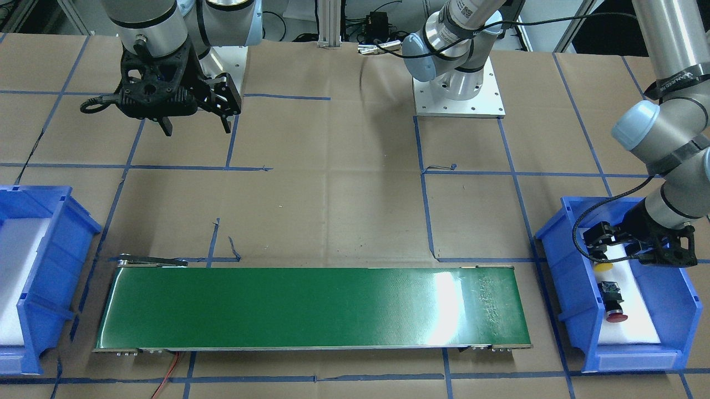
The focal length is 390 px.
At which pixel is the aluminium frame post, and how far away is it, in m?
(330, 11), 1.090 m
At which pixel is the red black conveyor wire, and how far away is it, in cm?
(176, 355), 73.3 cm
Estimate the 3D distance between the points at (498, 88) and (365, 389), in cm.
89.9
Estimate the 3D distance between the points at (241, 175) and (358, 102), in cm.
38.9
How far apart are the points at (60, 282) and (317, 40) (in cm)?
89.0
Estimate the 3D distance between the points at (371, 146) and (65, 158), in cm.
76.2
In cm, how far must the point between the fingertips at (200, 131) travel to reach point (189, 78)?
13.7
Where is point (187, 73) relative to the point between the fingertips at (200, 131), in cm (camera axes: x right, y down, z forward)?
3.7, -4.8, -13.2
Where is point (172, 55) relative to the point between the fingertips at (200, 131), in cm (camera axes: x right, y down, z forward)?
3.2, -6.0, -16.3
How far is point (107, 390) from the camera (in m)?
0.71
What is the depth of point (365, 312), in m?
0.74
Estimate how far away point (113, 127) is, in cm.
100.5
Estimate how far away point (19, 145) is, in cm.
96.2
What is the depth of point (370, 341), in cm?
70.8
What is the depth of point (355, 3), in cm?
239.6
